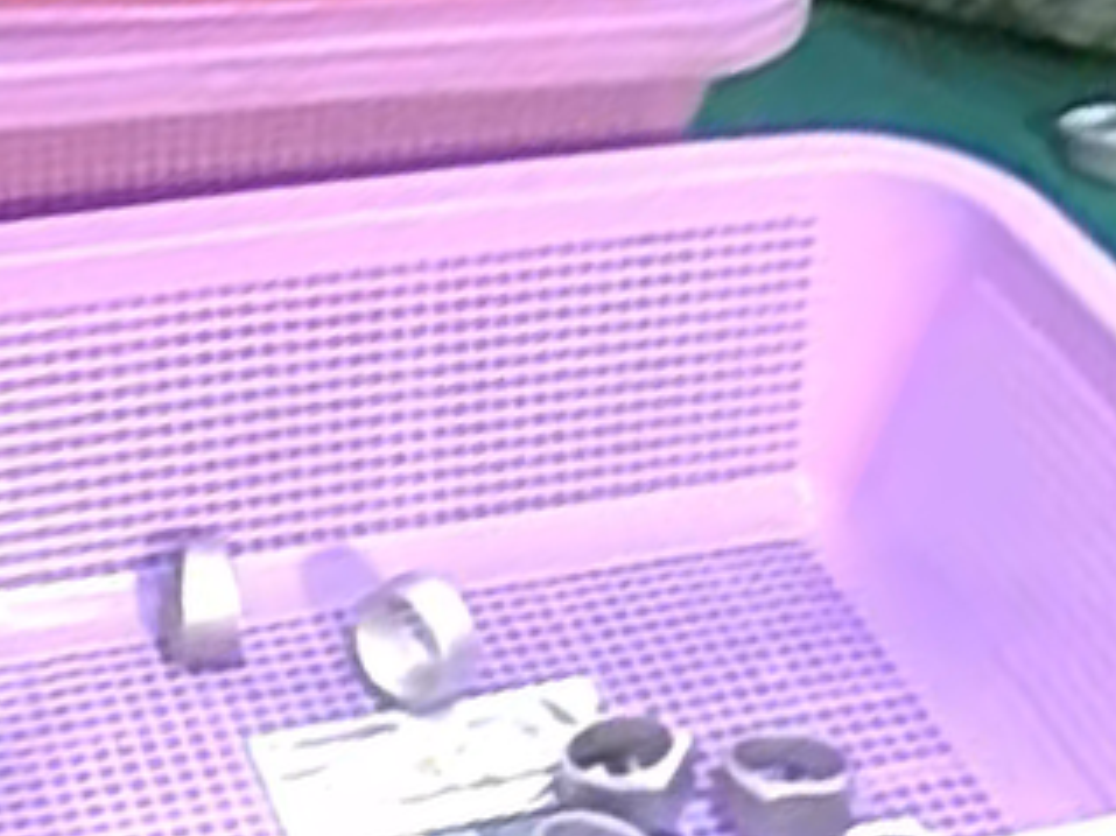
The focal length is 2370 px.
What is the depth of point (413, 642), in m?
0.435
